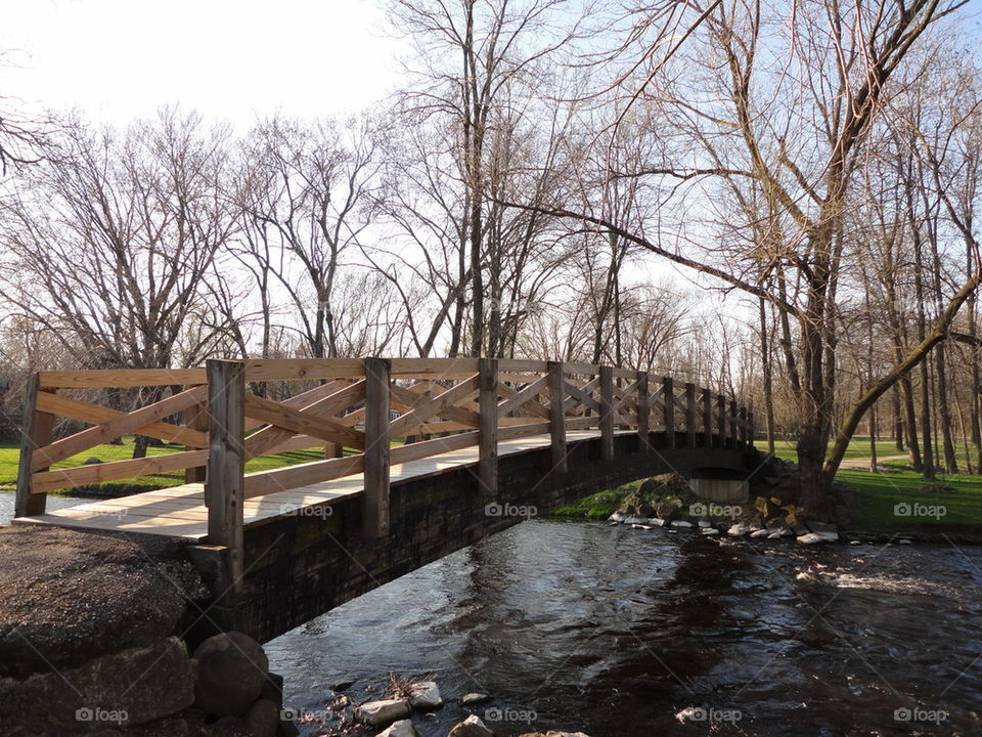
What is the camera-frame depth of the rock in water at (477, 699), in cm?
683.4
